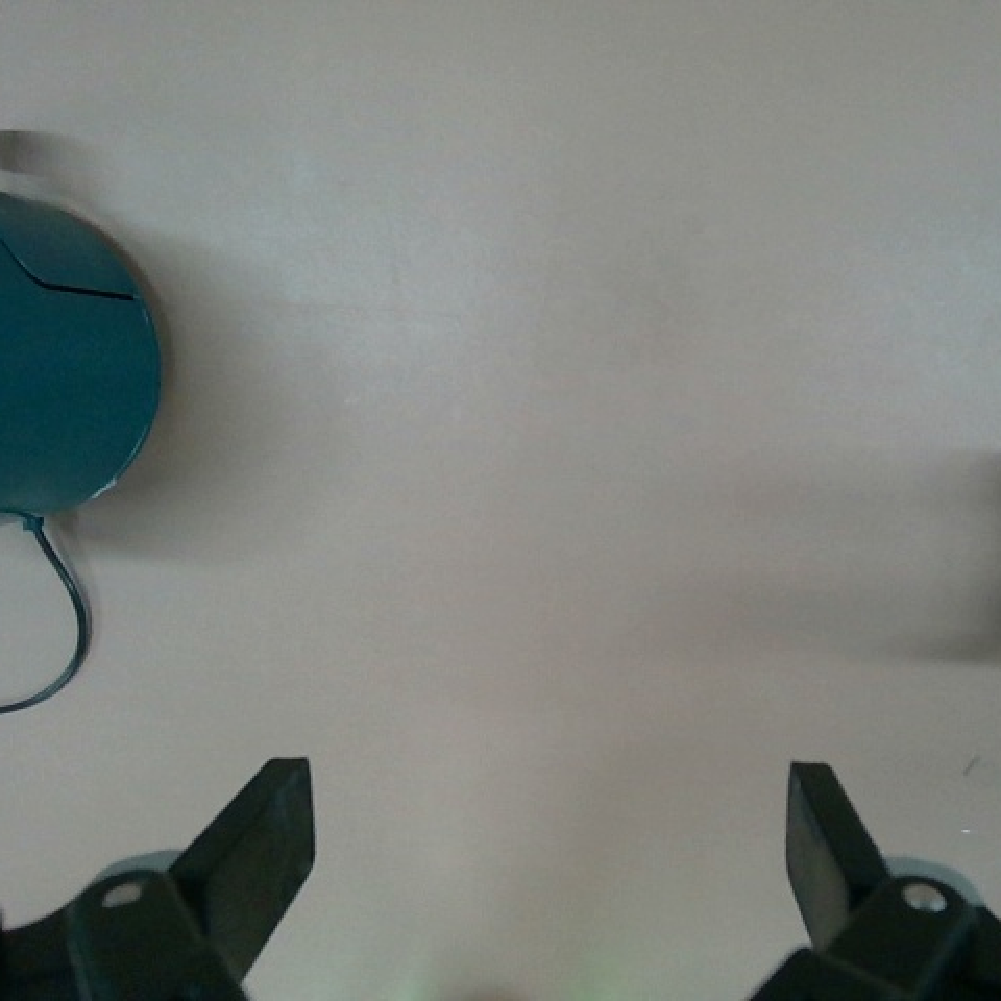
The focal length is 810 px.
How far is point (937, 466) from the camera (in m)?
0.610
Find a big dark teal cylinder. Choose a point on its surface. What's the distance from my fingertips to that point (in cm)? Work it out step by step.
Where the fingertips would meet: pixel (550, 815), depth ≈ 16.4 cm
Big dark teal cylinder: pixel (40, 328), depth ≈ 46.6 cm
Forward = object depth - fingertip depth = 46.6 - 16.4 = 30.2 cm
Right of the fingertips ≈ -31.6 cm
Down from the fingertips ≈ -16.8 cm
Distance = sqrt(forward^2 + right^2 + down^2) = sqrt(30.2^2 + (-31.6)^2 + (-16.8)^2) = 46.8 cm
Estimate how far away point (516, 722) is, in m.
0.641
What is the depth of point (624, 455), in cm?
60.9
